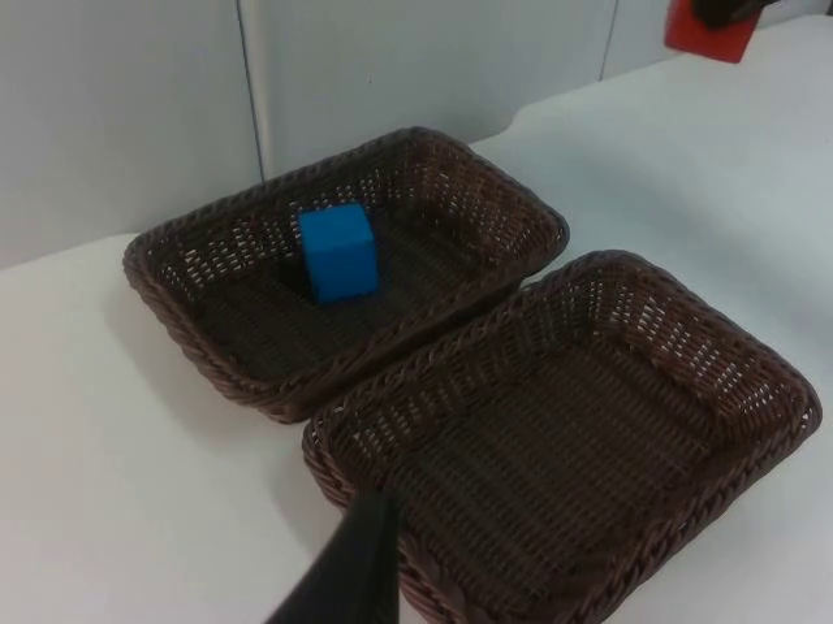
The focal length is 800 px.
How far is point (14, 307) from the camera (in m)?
0.62
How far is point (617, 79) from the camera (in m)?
0.89
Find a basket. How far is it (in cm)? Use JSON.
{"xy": [556, 445], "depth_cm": 53.4}
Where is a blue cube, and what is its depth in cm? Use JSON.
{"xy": [336, 234], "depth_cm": 58.2}
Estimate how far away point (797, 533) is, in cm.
51.0
